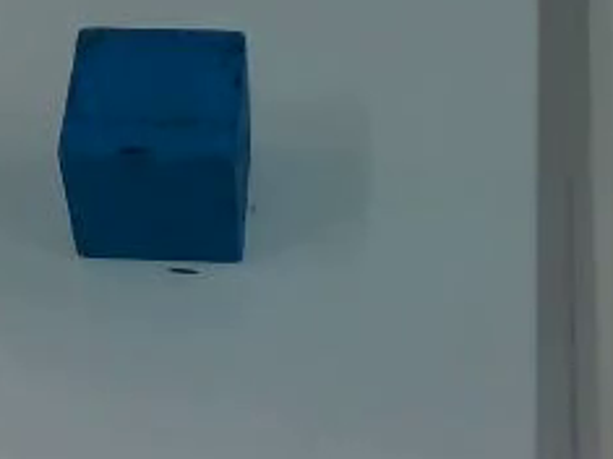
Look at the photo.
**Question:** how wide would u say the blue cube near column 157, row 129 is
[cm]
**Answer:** 5.1 centimetres or so.

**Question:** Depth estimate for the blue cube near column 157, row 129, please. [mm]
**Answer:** It's 428 millimetres away.

